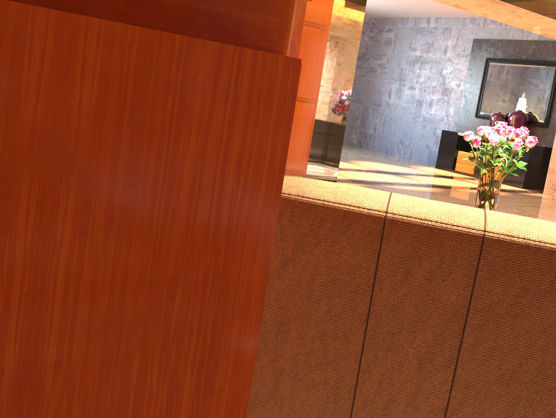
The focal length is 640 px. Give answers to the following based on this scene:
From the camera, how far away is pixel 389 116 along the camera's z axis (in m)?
16.4

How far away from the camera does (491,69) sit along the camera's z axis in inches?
547

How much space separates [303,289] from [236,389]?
0.56 metres

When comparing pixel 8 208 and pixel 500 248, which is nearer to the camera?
pixel 8 208

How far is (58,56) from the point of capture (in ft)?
1.17

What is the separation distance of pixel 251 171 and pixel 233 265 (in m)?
0.07

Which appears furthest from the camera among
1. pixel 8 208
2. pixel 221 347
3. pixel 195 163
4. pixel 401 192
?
pixel 401 192

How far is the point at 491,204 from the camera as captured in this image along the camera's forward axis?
3.45 meters

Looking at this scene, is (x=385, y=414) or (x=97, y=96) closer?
(x=97, y=96)

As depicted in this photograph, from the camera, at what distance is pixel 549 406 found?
0.99m

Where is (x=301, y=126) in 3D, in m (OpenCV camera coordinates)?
(0.26, -0.91, 6.96)

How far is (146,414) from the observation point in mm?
449

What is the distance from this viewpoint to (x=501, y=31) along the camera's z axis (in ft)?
45.2

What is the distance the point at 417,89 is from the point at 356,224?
1531cm

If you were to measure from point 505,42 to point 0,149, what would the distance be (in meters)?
14.7

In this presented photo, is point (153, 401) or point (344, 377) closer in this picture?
point (153, 401)

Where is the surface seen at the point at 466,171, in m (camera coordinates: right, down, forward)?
(3.97, -0.79, 13.51)

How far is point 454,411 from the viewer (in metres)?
1.03

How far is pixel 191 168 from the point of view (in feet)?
1.39

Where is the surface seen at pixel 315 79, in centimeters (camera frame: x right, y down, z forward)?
(41, -141, 692)

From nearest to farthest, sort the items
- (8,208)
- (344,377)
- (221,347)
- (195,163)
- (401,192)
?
1. (8,208)
2. (195,163)
3. (221,347)
4. (344,377)
5. (401,192)

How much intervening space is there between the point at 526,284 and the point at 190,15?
0.72m

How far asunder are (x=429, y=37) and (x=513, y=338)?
1538cm
